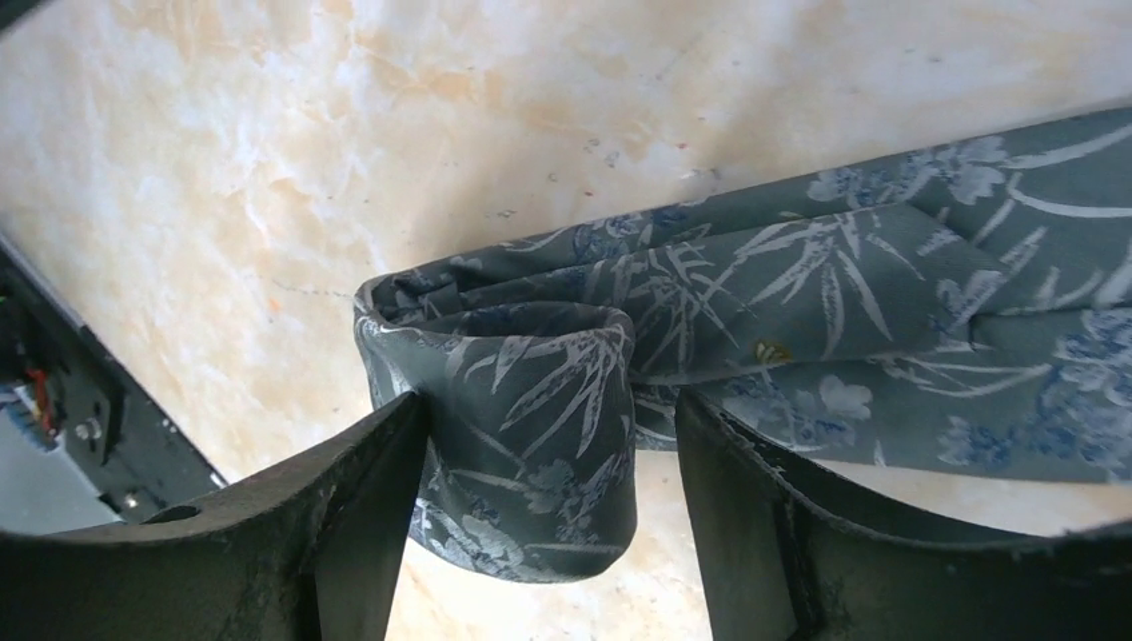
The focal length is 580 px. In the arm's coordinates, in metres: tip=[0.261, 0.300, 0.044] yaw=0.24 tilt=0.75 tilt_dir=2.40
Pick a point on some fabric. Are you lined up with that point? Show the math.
Fabric: at (883, 299)
Where the gripper would land if it went straight down: (551, 403)
Error right in the image ≈ 0.073 m
Error up in the image ≈ 0.033 m
Image right, in the arm's axes = (cos(yaw), sin(yaw)) = (cos(0.24), sin(0.24)) = (0.971, 0.238)
Image up, in the arm's axes = (-sin(yaw), cos(yaw)) = (-0.238, 0.971)
Move = error right * image right + error up * image up = 0.073 * (0.971, 0.238) + 0.033 * (-0.238, 0.971) = (0.063, 0.049) m
New position = tip + move = (0.261, 0.300) + (0.063, 0.049) = (0.324, 0.349) m
Distance to move = sqrt(0.063^2 + 0.049^2) = 0.080 m
Lined up (within 0.02 m)? 0.080 >= 0.02, so no
